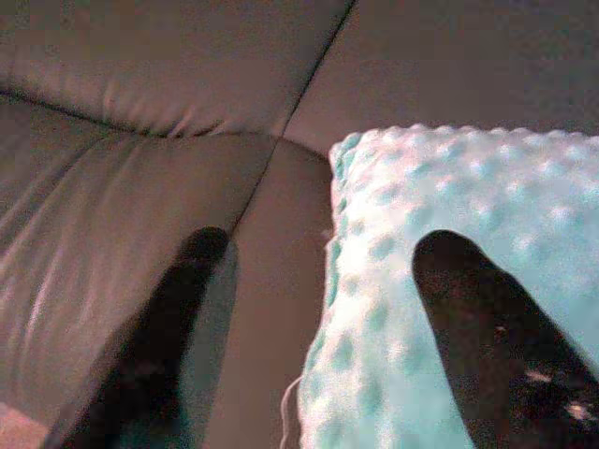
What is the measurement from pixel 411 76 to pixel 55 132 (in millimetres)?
295

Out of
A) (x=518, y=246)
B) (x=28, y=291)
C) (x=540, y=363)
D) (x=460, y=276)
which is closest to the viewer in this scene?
(x=540, y=363)

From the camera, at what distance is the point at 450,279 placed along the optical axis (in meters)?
0.085

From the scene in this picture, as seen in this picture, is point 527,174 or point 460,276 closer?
point 460,276

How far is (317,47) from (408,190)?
20.9 cm

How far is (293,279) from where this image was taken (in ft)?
0.792

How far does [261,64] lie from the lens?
31.5 centimetres

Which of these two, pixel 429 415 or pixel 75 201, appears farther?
pixel 75 201

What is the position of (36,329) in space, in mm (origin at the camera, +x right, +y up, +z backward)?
(-171, -68, -241)

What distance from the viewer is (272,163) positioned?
285 mm

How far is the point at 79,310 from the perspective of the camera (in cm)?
24.1

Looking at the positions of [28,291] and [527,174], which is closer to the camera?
[527,174]

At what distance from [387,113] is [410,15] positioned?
0.110m

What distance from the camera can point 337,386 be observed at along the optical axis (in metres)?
0.125

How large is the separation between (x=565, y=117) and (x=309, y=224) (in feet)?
0.646

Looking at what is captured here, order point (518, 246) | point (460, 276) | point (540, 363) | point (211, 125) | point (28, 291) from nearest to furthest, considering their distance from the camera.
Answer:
1. point (540, 363)
2. point (460, 276)
3. point (518, 246)
4. point (28, 291)
5. point (211, 125)

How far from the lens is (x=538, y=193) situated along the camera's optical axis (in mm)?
147

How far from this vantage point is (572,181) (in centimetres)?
14.8

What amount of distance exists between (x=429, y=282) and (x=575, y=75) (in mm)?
284

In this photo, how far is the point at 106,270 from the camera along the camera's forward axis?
0.249 metres

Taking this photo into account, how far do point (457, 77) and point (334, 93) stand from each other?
95 millimetres

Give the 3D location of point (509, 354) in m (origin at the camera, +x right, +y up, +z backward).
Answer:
(0.035, -0.022, -0.064)

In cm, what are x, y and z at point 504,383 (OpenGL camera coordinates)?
(3.4, -2.7, -6.4)
